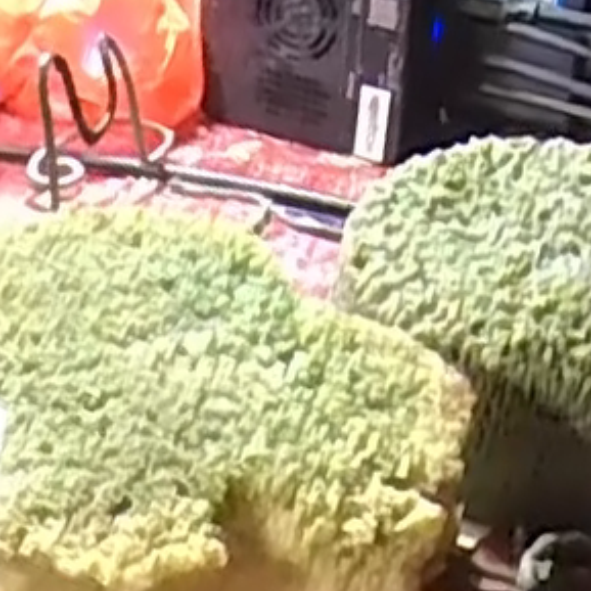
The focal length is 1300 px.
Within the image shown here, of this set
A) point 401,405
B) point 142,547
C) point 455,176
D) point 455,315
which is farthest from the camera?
point 455,176

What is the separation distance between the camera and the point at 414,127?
46.7cm

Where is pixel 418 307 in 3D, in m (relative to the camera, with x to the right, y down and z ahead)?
(0.026, 0.003, 0.276)

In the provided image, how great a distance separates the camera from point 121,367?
23.9 centimetres

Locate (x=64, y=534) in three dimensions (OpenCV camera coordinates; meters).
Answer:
(-0.036, 0.037, 0.205)

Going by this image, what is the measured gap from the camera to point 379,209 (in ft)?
1.013

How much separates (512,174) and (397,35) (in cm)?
10.2

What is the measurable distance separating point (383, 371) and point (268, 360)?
0.022 m

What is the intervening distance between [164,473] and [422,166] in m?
0.136

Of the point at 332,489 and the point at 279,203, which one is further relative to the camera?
the point at 279,203

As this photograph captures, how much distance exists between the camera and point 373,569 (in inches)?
8.64

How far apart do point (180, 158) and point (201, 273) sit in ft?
0.518

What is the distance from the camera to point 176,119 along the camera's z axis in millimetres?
432

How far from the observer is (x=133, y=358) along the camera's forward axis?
0.791ft

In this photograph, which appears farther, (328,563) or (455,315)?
(455,315)

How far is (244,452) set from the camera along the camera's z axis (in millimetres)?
224

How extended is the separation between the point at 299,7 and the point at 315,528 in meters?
0.237

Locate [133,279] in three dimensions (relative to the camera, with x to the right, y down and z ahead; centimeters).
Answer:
(-3.2, -0.3, 26.0)

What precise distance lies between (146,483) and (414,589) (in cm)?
4.9

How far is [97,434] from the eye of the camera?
0.731 ft

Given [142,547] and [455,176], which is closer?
[142,547]

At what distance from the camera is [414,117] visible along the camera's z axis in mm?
463

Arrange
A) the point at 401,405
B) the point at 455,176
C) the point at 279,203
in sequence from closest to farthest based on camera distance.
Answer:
the point at 401,405 < the point at 455,176 < the point at 279,203
